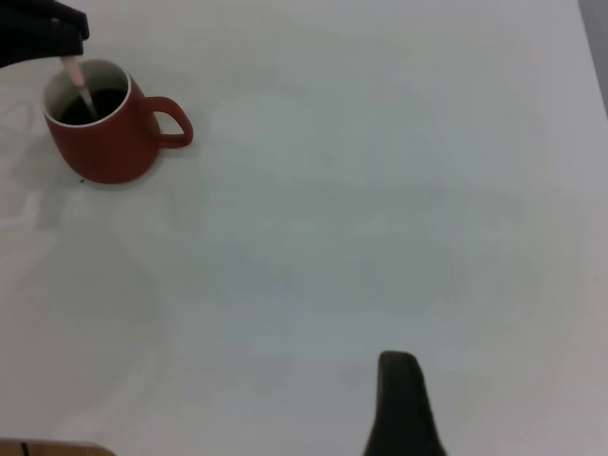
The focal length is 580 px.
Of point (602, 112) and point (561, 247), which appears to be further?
point (602, 112)

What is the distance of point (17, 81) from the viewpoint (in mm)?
632

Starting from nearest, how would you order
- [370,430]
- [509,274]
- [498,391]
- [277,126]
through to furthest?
[370,430], [498,391], [509,274], [277,126]

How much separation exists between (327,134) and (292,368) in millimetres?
245

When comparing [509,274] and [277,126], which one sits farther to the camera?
[277,126]

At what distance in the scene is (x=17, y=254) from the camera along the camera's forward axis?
52.9 cm

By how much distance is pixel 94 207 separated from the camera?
55.2 centimetres

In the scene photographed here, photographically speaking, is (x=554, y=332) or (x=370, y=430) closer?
(x=370, y=430)

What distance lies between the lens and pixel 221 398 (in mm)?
462

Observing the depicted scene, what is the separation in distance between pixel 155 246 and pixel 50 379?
0.458 ft

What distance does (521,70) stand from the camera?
0.63 m

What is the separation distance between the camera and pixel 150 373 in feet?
1.55

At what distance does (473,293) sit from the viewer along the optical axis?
19.82 inches

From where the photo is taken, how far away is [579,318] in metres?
0.49

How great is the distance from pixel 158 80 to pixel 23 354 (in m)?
0.31

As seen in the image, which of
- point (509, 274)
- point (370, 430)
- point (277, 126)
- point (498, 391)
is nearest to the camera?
point (370, 430)

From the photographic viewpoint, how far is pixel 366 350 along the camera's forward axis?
480 millimetres

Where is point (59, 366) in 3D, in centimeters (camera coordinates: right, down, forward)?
(-19.6, 10.9, 47.7)

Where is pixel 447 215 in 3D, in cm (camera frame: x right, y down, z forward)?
(14.0, -1.7, 54.2)

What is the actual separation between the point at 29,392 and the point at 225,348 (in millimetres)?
158

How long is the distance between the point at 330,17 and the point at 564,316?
0.41 meters

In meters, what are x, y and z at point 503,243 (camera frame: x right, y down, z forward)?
(0.186, 0.010, 0.527)

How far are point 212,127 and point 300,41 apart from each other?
153 mm
